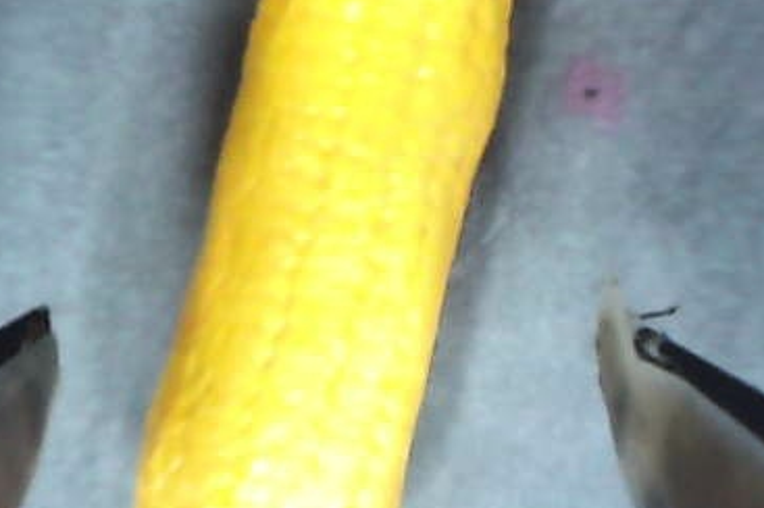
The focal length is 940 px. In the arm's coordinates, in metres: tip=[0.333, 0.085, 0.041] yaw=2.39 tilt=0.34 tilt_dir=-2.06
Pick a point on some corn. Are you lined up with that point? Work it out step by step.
Corn: pixel (363, 119)
Going straight down, the gripper lands at: (334, 334)
Offset right in the picture ~ 0.004 m
Offset up in the picture ~ 0.031 m
Picture right, in the arm's axes = (cos(yaw), sin(yaw)) = (cos(2.39), sin(2.39)) = (-0.731, 0.683)
Picture up, in the arm's axes = (-sin(yaw), cos(yaw)) = (-0.683, -0.731)
Move = offset right * picture right + offset up * picture up = 0.004 * (-0.731, 0.683) + 0.031 * (-0.683, -0.731) = (-0.024, -0.020) m
Goal = tip + move = (0.333, 0.085) + (-0.024, -0.020) = (0.309, 0.065) m
Length of the move = sqrt((-0.024)**2 + (-0.020)**2) = 0.031 m
Lined up (within 0.02 m)? 0.031 >= 0.02, so no
